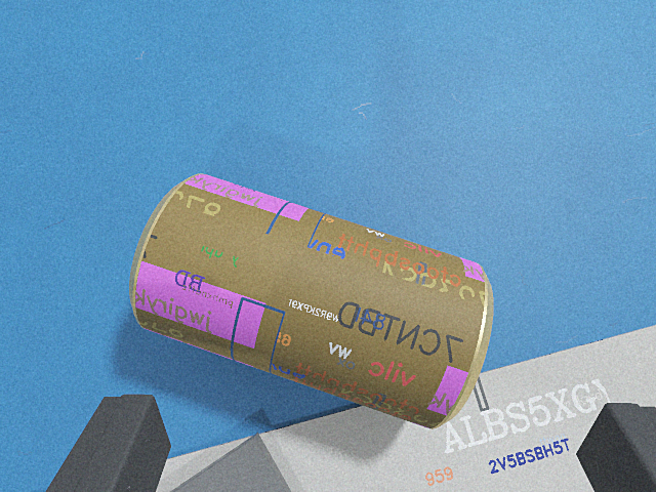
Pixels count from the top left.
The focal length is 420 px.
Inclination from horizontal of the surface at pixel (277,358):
53 deg
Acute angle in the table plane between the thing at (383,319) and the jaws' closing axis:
18 deg
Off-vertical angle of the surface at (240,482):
90 deg
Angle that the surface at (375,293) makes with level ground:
6 deg
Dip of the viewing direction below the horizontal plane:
76 deg
